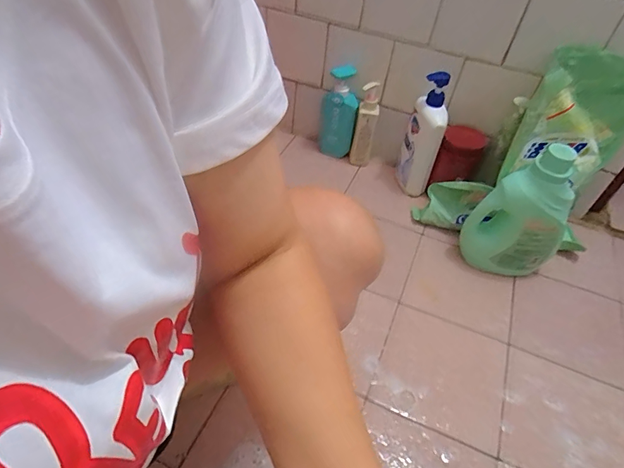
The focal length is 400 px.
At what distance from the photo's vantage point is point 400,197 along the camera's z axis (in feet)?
3.06

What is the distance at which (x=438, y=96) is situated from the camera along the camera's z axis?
78.8 cm

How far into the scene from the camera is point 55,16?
0.14 metres

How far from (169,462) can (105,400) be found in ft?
1.40

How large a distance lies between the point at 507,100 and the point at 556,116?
0.09 m

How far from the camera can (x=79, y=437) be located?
161 mm

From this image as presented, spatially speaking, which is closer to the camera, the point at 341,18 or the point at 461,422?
the point at 461,422

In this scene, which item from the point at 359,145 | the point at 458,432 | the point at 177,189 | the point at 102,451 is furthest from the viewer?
the point at 359,145

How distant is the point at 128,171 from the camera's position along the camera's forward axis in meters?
0.18

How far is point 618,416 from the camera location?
1.988 feet

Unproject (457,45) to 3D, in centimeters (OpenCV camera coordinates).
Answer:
(27.0, -35.1, 75.1)

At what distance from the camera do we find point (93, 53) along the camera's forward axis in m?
0.16

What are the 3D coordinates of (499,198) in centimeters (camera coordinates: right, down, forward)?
(32.6, -6.1, 70.2)

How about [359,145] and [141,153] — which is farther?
[359,145]

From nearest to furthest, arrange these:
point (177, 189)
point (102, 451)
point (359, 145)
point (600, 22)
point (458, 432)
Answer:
point (102, 451)
point (177, 189)
point (458, 432)
point (600, 22)
point (359, 145)

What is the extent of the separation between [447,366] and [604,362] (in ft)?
0.89

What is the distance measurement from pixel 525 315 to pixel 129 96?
0.74m

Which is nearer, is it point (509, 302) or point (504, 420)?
point (504, 420)

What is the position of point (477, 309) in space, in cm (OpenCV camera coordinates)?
(29.4, 13.4, 71.9)

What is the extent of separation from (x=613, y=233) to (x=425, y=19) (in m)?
0.60

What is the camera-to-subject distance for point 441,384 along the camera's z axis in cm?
62.1

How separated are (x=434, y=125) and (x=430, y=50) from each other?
14.1 centimetres

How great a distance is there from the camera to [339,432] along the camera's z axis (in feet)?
0.83
